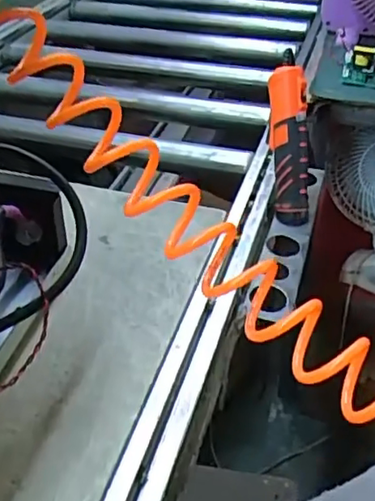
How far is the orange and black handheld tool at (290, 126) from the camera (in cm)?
72.1
